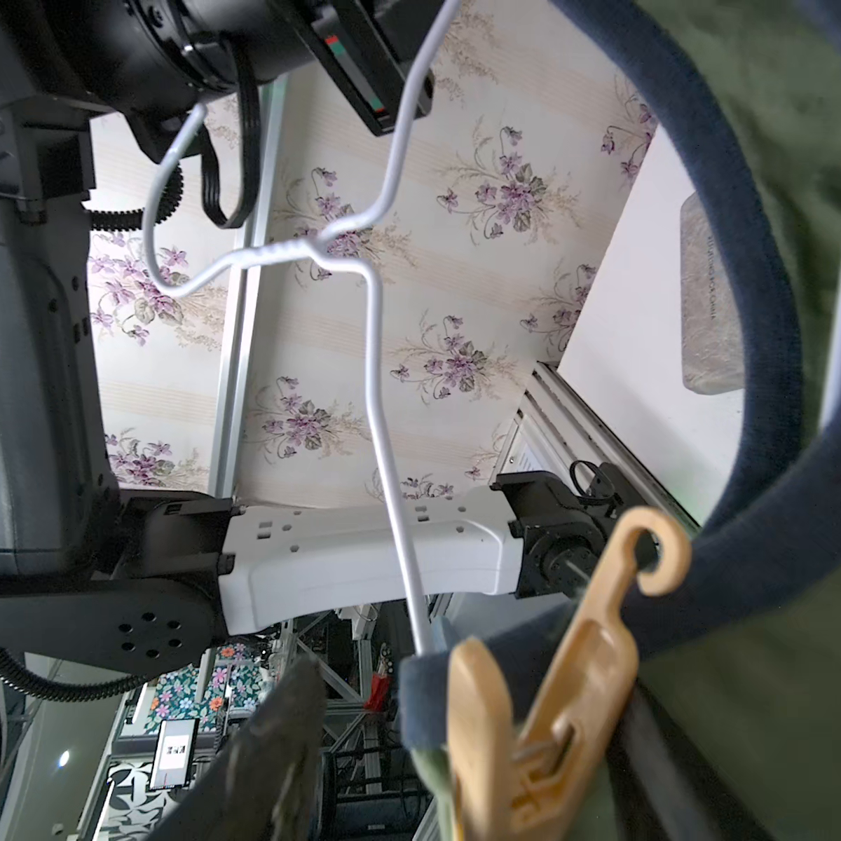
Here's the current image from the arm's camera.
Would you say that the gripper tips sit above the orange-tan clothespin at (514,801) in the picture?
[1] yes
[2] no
1
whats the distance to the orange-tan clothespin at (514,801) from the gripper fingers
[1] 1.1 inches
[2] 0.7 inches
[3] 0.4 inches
1
